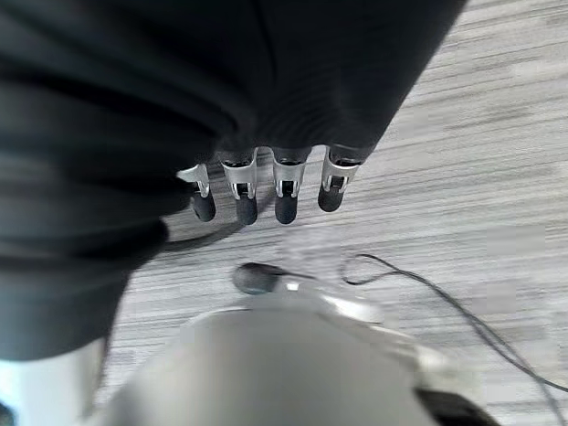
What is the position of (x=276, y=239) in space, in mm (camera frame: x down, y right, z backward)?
(53, -16, -558)

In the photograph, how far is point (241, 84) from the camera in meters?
0.064

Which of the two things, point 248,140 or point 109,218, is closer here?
point 109,218

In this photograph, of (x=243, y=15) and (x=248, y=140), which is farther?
(x=248, y=140)

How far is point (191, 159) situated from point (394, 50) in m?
0.051

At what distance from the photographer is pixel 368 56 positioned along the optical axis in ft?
0.215

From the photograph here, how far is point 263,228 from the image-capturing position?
0.567m

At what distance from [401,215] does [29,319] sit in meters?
0.598

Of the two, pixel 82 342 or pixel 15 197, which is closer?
pixel 15 197

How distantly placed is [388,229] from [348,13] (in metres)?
0.559

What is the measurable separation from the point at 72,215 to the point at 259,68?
48 millimetres

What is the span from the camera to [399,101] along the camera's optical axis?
8.6 cm

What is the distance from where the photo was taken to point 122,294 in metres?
0.076

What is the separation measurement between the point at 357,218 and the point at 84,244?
550 millimetres

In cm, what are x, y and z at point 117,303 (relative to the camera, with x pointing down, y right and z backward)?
(2.4, -4.4, -7.3)

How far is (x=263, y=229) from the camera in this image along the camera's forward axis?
0.566 metres

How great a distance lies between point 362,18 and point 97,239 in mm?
70

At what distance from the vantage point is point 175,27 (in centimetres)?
4.7

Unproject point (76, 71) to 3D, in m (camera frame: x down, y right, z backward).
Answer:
(-0.022, -0.033, -0.045)

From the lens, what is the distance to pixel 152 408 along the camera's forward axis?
19.8 centimetres

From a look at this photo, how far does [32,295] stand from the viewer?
59mm
